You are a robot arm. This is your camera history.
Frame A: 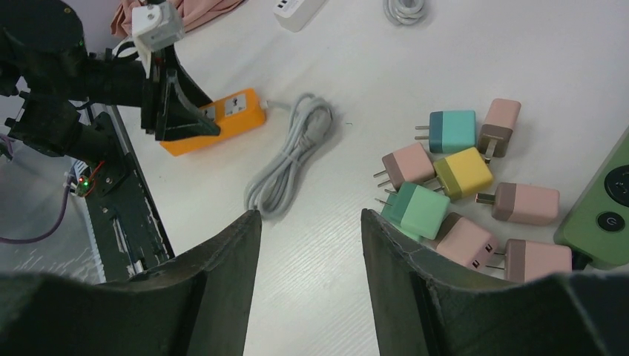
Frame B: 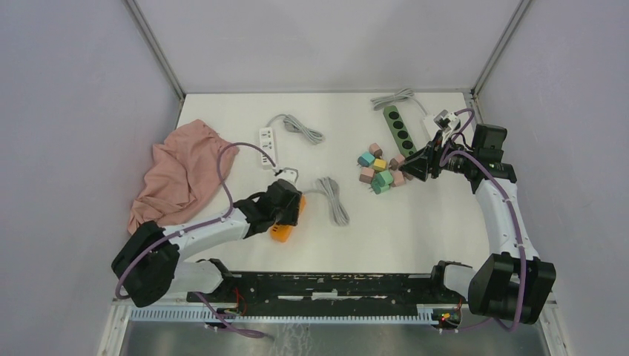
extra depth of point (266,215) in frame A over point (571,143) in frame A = 111 mm
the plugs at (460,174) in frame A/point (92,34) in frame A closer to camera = the plugs at (460,174) in frame A
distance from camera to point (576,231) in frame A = 260 mm
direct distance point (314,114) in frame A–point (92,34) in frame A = 660 mm
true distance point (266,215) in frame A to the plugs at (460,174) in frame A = 237 mm
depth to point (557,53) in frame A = 342 mm
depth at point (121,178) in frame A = 551 mm
